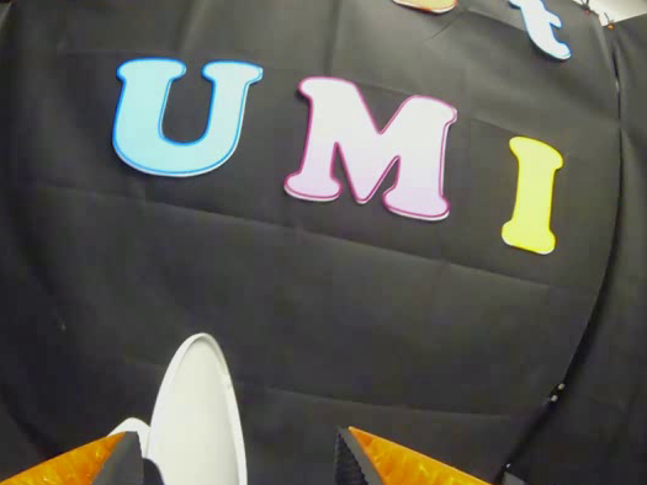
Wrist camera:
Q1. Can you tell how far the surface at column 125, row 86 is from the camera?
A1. 812 mm

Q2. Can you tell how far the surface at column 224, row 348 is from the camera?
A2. 870 mm

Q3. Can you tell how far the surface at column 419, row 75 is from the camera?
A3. 894 mm

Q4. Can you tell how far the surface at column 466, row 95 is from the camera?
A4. 906 mm

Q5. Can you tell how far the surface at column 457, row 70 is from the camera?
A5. 905 mm

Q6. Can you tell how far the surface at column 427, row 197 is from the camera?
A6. 896 mm

